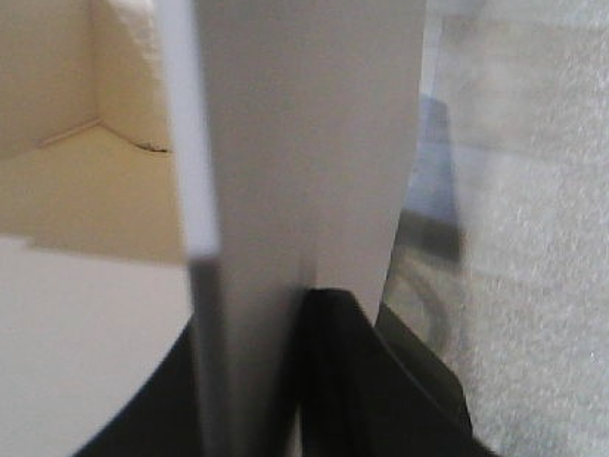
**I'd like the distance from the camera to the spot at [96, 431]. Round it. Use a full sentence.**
Measured from the camera, the spot at [96, 431] is 26 centimetres away.

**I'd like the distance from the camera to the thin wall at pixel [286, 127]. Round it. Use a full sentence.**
Measured from the camera, the thin wall at pixel [286, 127] is 12 centimetres away.

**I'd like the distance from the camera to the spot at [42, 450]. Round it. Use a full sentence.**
Measured from the camera, the spot at [42, 450] is 25 centimetres away.

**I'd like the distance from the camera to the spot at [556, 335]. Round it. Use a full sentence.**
Measured from the camera, the spot at [556, 335] is 75 centimetres away.

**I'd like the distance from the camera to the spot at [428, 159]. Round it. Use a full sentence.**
Measured from the camera, the spot at [428, 159] is 78 centimetres away.

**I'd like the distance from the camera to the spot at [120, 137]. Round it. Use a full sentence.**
Measured from the camera, the spot at [120, 137] is 58 centimetres away.

